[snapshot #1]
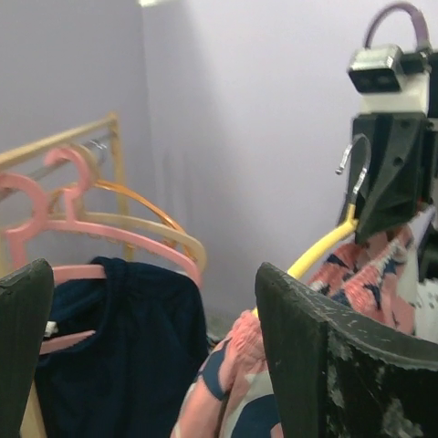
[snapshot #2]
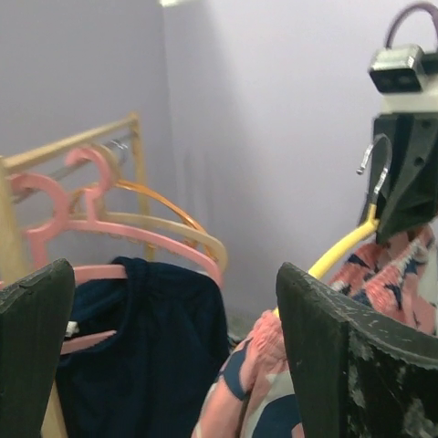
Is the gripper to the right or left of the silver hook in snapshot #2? left
